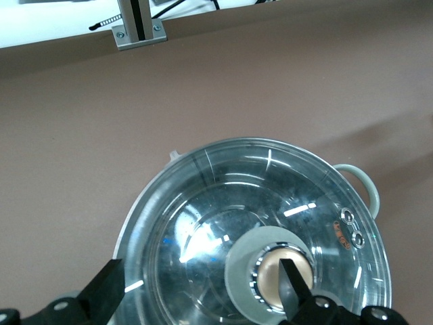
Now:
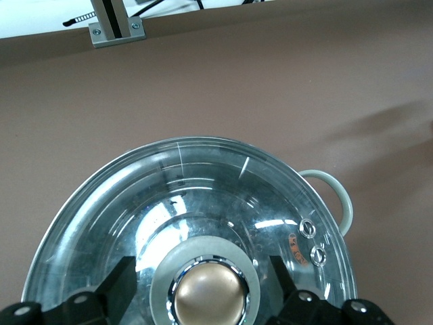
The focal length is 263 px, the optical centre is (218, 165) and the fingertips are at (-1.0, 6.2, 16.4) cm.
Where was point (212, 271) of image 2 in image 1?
[285, 254]
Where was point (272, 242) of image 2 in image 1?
[321, 229]
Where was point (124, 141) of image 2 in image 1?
[155, 141]
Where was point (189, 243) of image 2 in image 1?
[254, 233]
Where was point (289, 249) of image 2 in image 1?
[335, 234]
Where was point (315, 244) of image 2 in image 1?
[354, 230]
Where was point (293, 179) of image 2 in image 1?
[328, 172]
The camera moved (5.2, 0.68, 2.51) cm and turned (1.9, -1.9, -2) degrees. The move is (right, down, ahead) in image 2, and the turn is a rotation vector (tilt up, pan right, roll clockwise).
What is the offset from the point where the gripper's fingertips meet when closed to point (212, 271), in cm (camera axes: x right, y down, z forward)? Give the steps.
In image 1: (285, 254)
Lens distortion: small
Corrected for the turn = (285, 254) rotated by (-1.9, 1.9, 2) degrees = (292, 267)
Disparity in x = 292 - 212 = 80 px
Pixels from centre = 292 - 218 = 74 px
Depth = (focal length * move right - pixels from centre * move ahead) / disparity = (263 * 5.2 - 74 * 2.51) / 80 = (1367.6 - 185.74) / 80 = 1181.86 / 80 = 14.8 cm
Right of the camera = (x - centre x) * depth / focal length = (212 - 218) * 14.8 / 263 = -0.3 cm
Down from the camera = (y - centre y) * depth / focal length = (271 - 165) * 14.8 / 263 = 6.0 cm
From the fingertips = (right, down, depth) - fingertips = (-0.3, 6.0, 14.8) - (-1.0, 6.2, 16.4) = (0.7, -0.2, -1.6) cm
If I closed now, would that point be between the fingertips? yes
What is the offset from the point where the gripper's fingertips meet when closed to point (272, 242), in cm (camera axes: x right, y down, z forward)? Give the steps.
In image 1: (321, 229)
Lens distortion: small
Corrected for the turn = (321, 229) rotated by (-1.9, 1.9, 2) degrees = (330, 243)
Disparity in x = 330 - 272 = 58 px
Pixels from centre = 330 - 218 = 112 px
Depth = (focal length * move right - pixels from centre * move ahead) / disparity = (263 * 5.2 - 112 * 2.51) / 58 = (1367.6 - 281.12) / 58 = 1086.48 / 58 = 18.7 cm
Right of the camera = (x - centre x) * depth / focal length = (272 - 218) * 18.7 / 263 = 3.8 cm
Down from the camera = (y - centre y) * depth / focal length = (242 - 165) * 18.7 / 263 = 5.5 cm
From the fingertips = (right, down, depth) - fingertips = (3.8, 5.5, 18.7) - (-1.0, 6.2, 16.4) = (4.8, -0.7, 2.3) cm
If I closed now, would that point be between the fingertips? no
